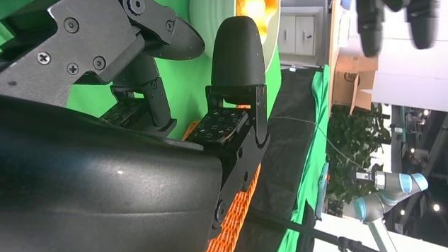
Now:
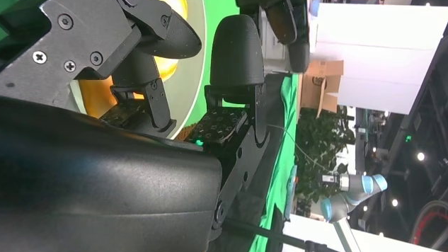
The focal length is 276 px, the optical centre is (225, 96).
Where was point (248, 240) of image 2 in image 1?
[279, 234]
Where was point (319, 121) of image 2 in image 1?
[352, 119]
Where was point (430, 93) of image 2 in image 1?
out of view
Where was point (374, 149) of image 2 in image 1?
[413, 150]
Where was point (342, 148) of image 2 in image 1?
[376, 148]
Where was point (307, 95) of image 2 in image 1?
[339, 92]
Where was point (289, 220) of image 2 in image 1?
[320, 219]
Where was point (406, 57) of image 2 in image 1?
out of view
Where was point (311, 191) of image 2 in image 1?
[344, 191]
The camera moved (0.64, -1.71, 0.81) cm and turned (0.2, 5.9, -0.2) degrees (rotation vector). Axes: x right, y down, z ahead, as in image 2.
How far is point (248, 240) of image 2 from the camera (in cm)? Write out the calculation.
Same point in image 1: (279, 234)
Lens distortion: small
Without the rotation = (279, 234) rotated by (-0.2, -5.9, 0.2) degrees = (250, 233)
Disparity in y = 233 - 240 = -7 px, too small to triangulate
Depth by eye ≈ 84.5 cm
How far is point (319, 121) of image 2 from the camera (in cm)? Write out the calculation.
Same point in image 1: (352, 119)
Lens distortion: small
Without the rotation = (352, 119) rotated by (-0.2, -5.9, 0.2) degrees = (319, 119)
Disparity in y = 119 - 121 = -2 px, too small to triangulate
Depth by eye ≈ 419.0 cm
